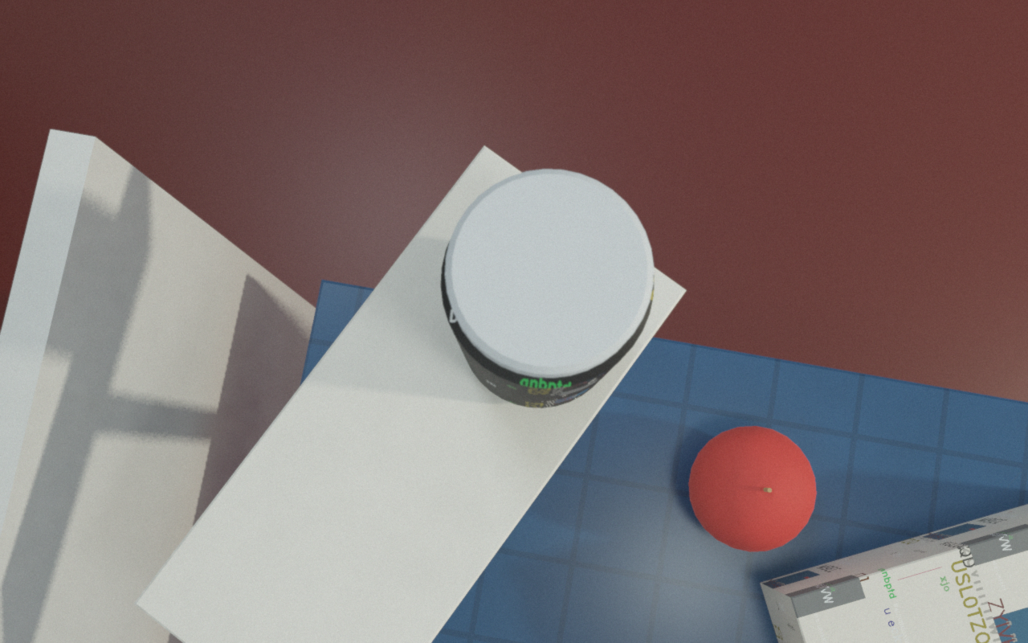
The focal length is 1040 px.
Q1. How far away does the jar at (547, 285) sit from the point where this was shot?
A: 14.7 cm
B: 115.1 cm
C: 29.2 cm
D: 58.0 cm
A1. C

Q2. Please tell me the depth of the surface at (190, 397) as seen from the camera.
A: 292.1 cm
B: 136.5 cm
C: 625.1 cm
D: 63.8 cm
A2. D

Q3. Let me check the distance from the surface at (729, 458) to the jar at (547, 285).
A: 75.0 cm
B: 34.8 cm
A3. B

Q4. I'd like to know the distance between the surface at (320, 348) and the surface at (581, 465).
A: 10.3 cm
B: 33.8 cm
C: 5.7 cm
D: 18.6 cm
A4. D

Q5. Depth check: which is nearer the camera, the surface at (320, 348) or the surface at (731, 289)?
A: the surface at (731, 289)
B: the surface at (320, 348)
A5. B

